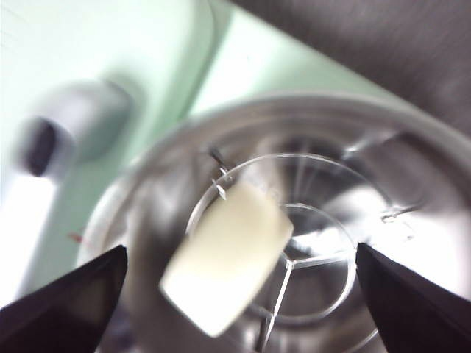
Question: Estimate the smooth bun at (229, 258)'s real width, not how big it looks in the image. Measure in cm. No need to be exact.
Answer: 4 cm

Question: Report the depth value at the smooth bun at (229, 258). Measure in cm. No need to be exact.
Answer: 13 cm

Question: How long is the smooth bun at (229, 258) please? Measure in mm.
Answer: 62 mm

